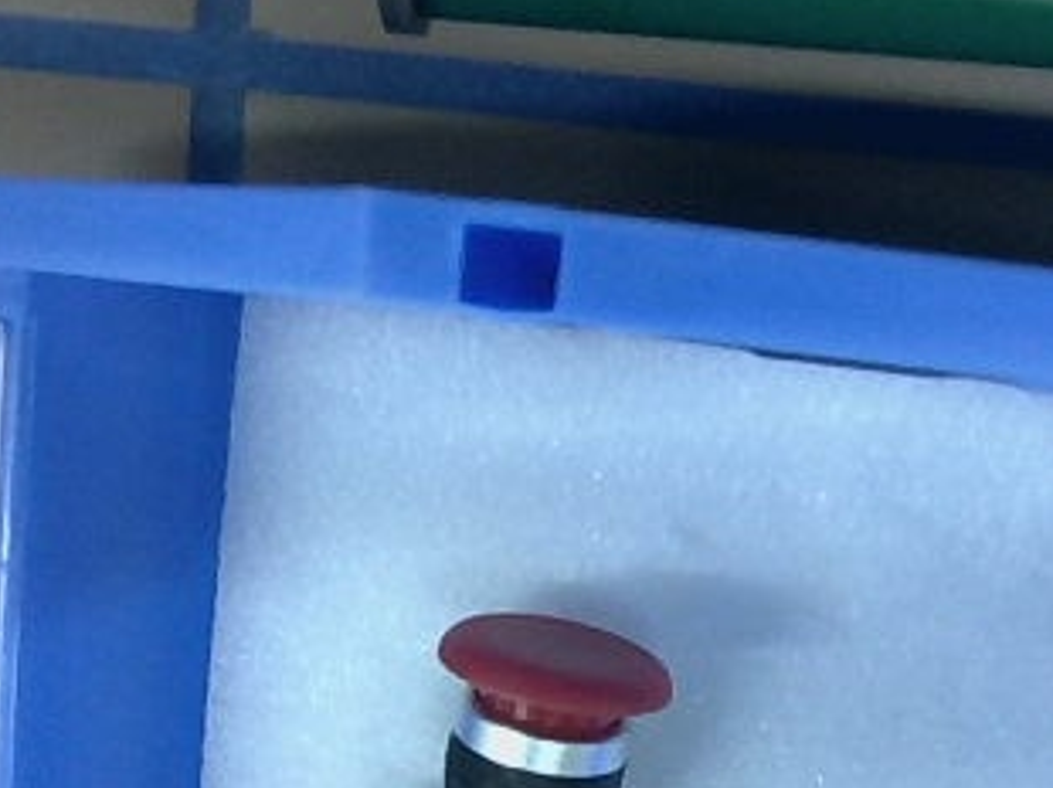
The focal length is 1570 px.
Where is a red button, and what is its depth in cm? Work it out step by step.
Pixel: (551, 677)
Opposite edges: (463, 677), (670, 677)
Span in pixels = 670 - 463 = 207 px
True span ≈ 3.5 cm
Depth = focal length × true span / span in pixels = 1570 × 3.5 / 207 = 26.5 cm
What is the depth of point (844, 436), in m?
0.272
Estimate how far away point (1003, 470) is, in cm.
27.3
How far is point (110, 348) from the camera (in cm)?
24.8
